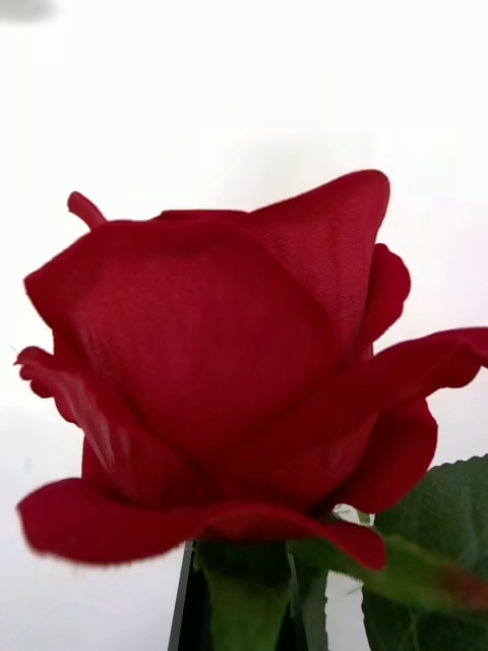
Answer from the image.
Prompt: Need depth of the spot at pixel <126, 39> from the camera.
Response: Somewhere near 9.1 inches.

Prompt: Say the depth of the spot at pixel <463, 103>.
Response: Estimated at 10.9 inches.

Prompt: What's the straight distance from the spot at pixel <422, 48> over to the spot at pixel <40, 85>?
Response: roughly 9.9 inches

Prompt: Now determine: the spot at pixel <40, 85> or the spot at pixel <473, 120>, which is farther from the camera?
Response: It would be the spot at pixel <473, 120>.

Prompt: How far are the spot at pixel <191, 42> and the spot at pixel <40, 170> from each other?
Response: Around 4.8 inches, point to point.

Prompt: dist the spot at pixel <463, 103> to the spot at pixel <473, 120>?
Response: The distance is about 0.6 inches.

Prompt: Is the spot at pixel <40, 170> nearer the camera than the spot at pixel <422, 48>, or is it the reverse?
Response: the spot at pixel <40, 170>

